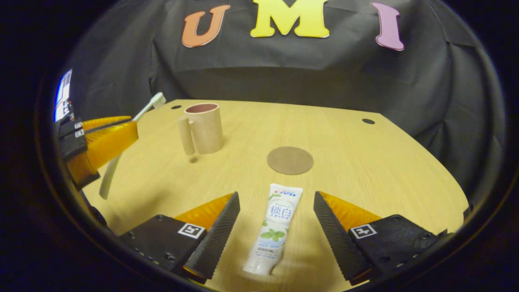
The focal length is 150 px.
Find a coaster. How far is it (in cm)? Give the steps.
Pixel: (290, 160)
Endpoints: (267, 160), (313, 160)
Span in the image = 313 − 267 = 46 px
Actual span ≈ 9.2 cm
Distance = focal length × actual span / span in the image = 150 × 9.2 / 46 = 30.0 cm
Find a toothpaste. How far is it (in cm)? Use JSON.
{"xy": [274, 232], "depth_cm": 12.4}
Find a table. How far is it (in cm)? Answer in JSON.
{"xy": [381, 165], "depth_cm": 26.7}
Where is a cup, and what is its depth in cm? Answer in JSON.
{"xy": [205, 127], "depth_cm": 26.4}
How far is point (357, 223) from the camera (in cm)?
7.8
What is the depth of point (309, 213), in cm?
17.4
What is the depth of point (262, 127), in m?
0.43
